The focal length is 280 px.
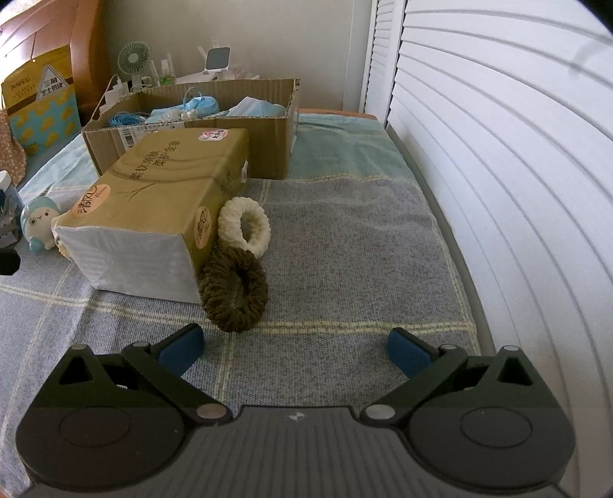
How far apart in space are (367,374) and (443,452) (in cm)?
10.0

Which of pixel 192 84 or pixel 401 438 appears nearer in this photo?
pixel 401 438

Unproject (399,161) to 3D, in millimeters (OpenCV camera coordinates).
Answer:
(116, -115, 295)

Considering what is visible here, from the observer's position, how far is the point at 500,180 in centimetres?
15.7

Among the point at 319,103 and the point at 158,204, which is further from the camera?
the point at 319,103

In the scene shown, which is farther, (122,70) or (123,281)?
(122,70)

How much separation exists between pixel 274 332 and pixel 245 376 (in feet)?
0.10

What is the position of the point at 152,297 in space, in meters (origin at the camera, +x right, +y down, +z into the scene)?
(-0.092, 0.023, 0.165)

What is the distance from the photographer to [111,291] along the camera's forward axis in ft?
0.55

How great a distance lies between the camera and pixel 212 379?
134mm

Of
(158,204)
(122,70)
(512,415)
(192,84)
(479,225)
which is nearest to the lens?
(512,415)

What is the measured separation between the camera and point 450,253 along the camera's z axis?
218 millimetres

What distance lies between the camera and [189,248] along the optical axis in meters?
0.13

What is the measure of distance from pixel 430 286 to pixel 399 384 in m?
0.07

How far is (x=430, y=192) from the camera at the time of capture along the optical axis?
276 millimetres

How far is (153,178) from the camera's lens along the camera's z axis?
152 millimetres

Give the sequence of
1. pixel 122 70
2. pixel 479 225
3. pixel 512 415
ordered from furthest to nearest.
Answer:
pixel 122 70 > pixel 479 225 > pixel 512 415

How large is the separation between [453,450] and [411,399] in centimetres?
2.0

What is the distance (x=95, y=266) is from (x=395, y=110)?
0.45 m

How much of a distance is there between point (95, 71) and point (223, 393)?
1.02 m

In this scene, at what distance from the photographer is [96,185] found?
151 millimetres

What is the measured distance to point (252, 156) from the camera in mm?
239

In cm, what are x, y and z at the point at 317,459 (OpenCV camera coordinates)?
(0.4, 3.6, 4.3)
